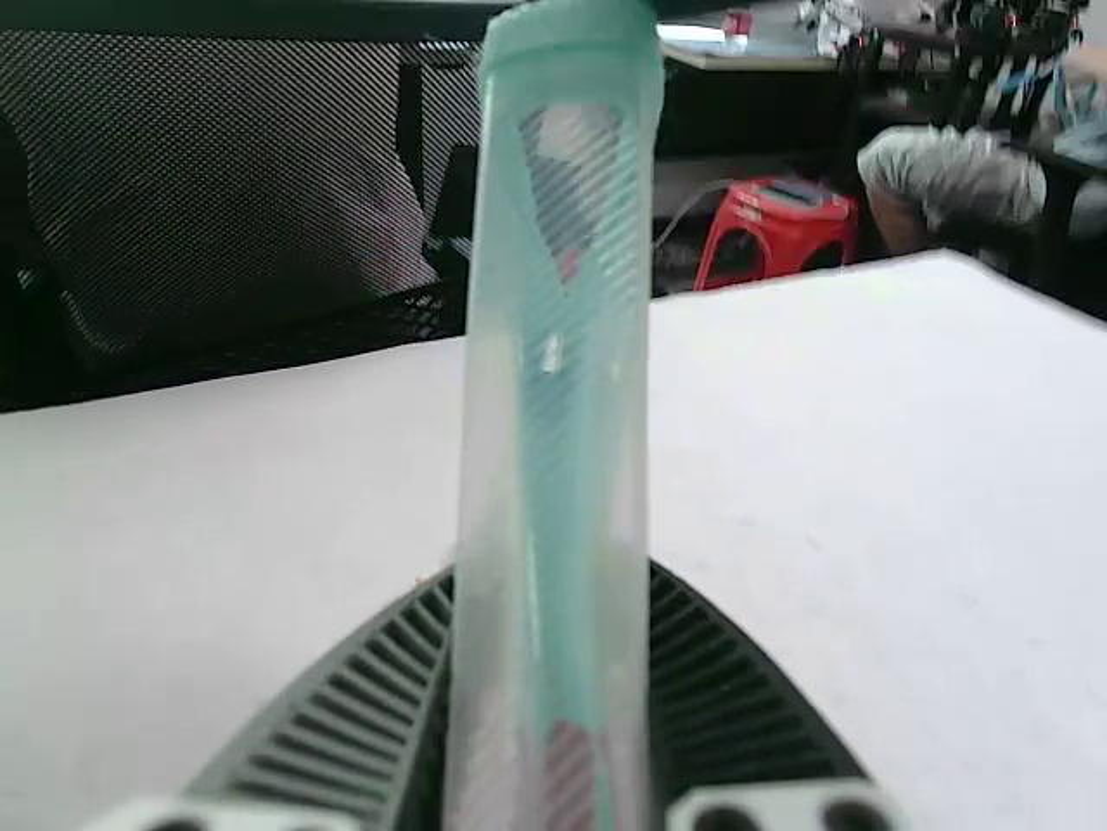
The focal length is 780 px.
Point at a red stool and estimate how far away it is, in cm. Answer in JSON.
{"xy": [779, 225], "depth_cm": 169.3}
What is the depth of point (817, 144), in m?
2.065
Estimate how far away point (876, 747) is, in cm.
30.6
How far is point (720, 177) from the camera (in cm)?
209.6
